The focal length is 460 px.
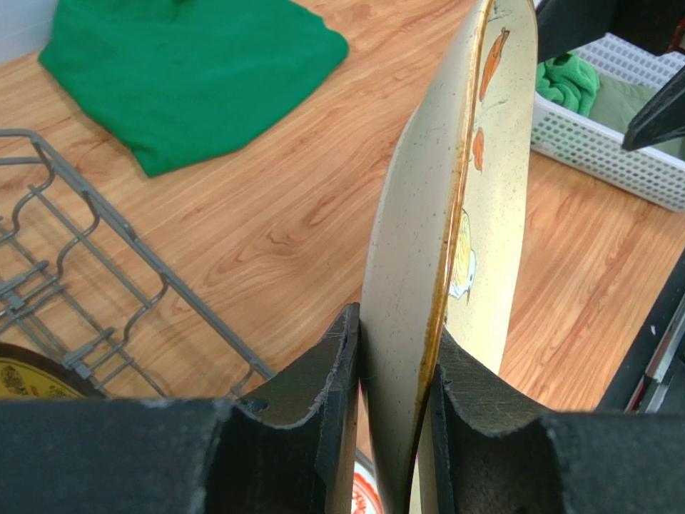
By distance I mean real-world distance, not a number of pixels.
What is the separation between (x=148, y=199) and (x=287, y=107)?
0.626 ft

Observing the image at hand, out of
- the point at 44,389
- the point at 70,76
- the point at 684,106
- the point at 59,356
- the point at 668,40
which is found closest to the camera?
the point at 684,106

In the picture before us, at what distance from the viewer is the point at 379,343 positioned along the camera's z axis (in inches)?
4.46

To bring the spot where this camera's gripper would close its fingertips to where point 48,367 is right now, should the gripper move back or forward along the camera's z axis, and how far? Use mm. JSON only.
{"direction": "forward", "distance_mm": 216}

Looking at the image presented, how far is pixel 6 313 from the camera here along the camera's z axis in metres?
0.414

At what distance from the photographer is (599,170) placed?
1.931 ft

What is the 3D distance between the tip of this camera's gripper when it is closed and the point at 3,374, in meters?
0.296

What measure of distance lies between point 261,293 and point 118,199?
170mm

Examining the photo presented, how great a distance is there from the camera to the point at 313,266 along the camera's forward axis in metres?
0.483

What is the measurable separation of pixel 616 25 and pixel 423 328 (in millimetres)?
263

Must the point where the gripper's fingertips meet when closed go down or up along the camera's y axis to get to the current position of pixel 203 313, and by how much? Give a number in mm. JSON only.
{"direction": "down", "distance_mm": 23}

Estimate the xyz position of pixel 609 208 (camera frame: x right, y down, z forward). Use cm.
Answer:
(36.4, -6.6, 59.5)

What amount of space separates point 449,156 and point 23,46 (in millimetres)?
590

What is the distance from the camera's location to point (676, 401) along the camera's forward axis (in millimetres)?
482

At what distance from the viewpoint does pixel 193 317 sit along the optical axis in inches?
17.35

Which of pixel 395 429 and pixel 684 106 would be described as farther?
pixel 684 106

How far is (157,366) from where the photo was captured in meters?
0.418

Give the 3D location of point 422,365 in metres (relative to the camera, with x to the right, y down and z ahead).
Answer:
(0.018, 0.024, 0.100)

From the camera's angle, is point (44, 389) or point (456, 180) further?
point (44, 389)

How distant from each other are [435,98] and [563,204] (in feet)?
1.794

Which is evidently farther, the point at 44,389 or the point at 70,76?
the point at 70,76

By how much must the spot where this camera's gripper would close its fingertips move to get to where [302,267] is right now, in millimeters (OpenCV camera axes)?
(-55, -10, 333)

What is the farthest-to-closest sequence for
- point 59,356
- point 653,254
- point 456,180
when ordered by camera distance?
1. point 653,254
2. point 59,356
3. point 456,180

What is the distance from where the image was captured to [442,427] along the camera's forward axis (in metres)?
0.074

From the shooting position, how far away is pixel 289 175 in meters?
0.526

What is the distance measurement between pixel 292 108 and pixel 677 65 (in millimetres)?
567

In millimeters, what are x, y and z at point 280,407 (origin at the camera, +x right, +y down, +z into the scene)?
(-9, 23, 73)
